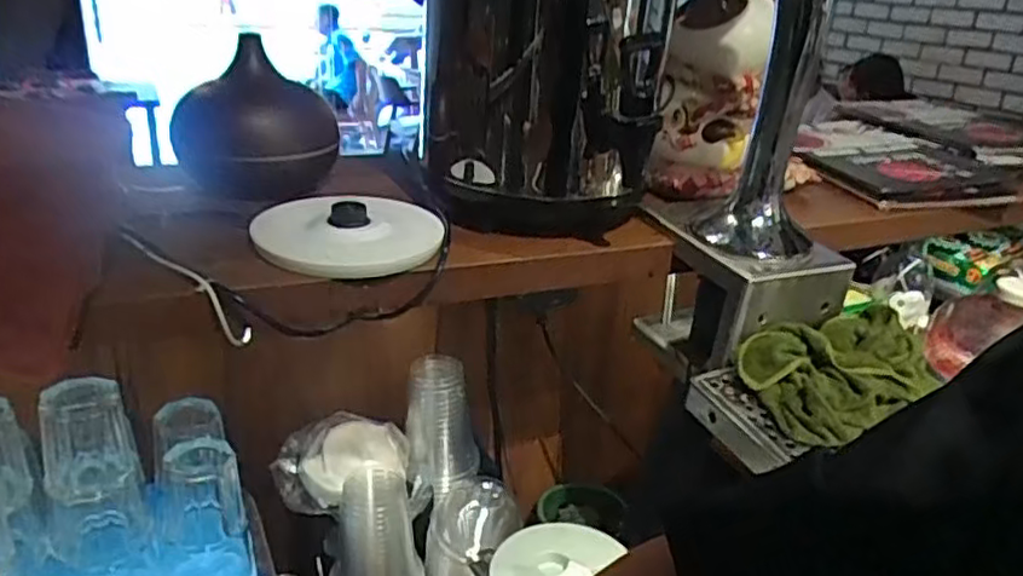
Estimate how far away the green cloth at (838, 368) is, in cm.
65.4
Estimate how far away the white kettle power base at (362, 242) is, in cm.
65.6
